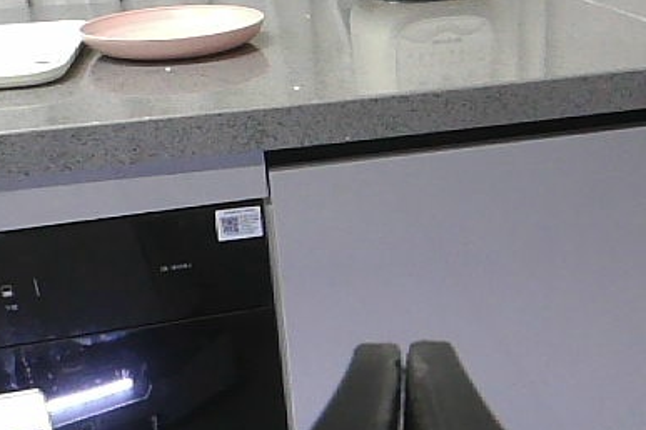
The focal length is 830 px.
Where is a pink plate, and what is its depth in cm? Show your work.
Location: (181, 39)
Endpoints: (80, 32), (256, 32)
Span in pixels = 256 − 80 = 176 px
Physical span ≈ 19.1 cm
Distance from the camera = focal length × physical span ÷ span in pixels = 830 × 19.1 ÷ 176 = 90.1 cm
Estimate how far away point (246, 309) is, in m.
0.802
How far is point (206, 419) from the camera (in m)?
0.841
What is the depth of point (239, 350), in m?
0.817
